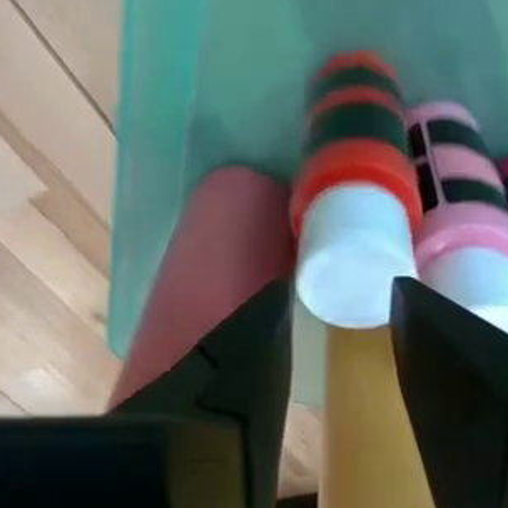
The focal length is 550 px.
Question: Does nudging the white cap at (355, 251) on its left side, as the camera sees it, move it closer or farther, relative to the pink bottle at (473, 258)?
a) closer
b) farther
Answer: a

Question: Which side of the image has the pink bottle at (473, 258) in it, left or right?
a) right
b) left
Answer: a

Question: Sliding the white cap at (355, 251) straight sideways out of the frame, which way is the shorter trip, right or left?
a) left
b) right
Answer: b

